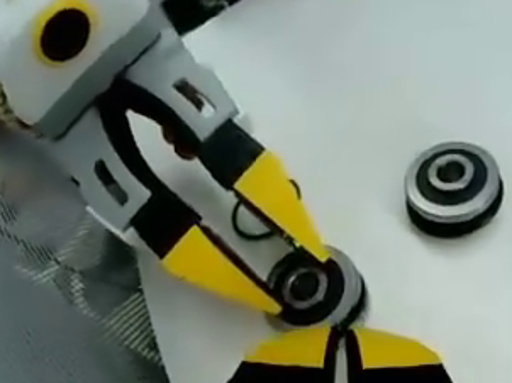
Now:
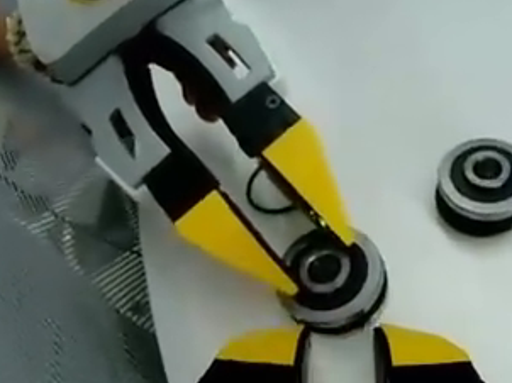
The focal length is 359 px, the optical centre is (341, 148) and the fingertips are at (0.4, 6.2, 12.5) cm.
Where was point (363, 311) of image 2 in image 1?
[342, 320]
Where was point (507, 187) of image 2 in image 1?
[472, 187]
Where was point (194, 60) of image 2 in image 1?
[163, 105]
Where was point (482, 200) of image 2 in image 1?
[448, 204]
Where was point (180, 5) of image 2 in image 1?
[145, 55]
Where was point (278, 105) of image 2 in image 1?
[244, 140]
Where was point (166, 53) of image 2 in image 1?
[139, 100]
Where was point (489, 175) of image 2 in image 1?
[453, 178]
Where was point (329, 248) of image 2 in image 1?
[307, 266]
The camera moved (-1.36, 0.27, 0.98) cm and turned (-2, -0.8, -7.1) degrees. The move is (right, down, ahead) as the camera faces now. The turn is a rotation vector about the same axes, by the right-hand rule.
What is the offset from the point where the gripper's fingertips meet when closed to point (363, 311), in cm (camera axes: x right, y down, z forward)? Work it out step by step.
Same point in image 1: (342, 320)
Lens distortion: too large to triangulate
Depth: about 11.6 cm
Right of the camera: about 0.8 cm
Down from the camera: about 5.7 cm
Offset = (right, down, depth) - fingertips = (0.8, 5.7, 11.6) - (0.4, 6.2, 12.5) = (0.4, -0.5, -0.9) cm
Would the fingertips close on that exact spot? yes
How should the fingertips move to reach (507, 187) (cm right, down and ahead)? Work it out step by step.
Same point in image 1: (472, 187)
Lens distortion: too large to triangulate
Depth: about 13.1 cm
Right of the camera: about 6.6 cm
Down from the camera: about 1.5 cm
Offset = (right, down, depth) - fingertips = (6.6, 1.5, 13.1) - (0.4, 6.2, 12.5) = (6.2, -4.7, 0.6) cm
Would the fingertips close on that exact spot? no
